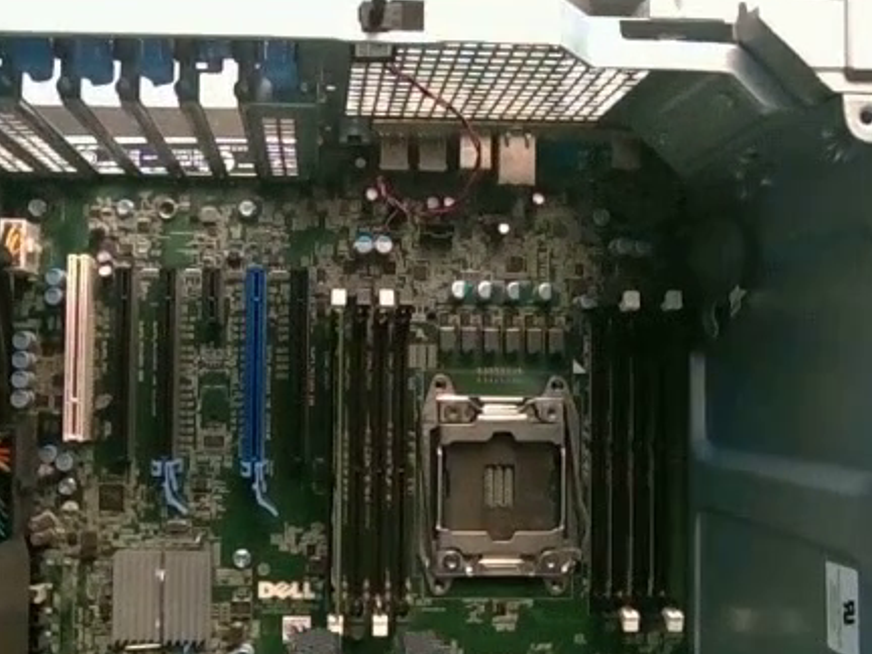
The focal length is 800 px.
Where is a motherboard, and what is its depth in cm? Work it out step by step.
Location: (364, 410)
Endpoints: (39, 493), (666, 466)
Size in the image = sqrt((666 - 39)^2 + (493 - 466)^2) = 628 px
Physical size ≈ 30.1 cm
Distance from the camera = focal length * physical size / size in the image = 800 * 30.1 / 628 = 38.3 cm
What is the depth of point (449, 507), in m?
0.38
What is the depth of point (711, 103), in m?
0.28
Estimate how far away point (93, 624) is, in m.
0.38
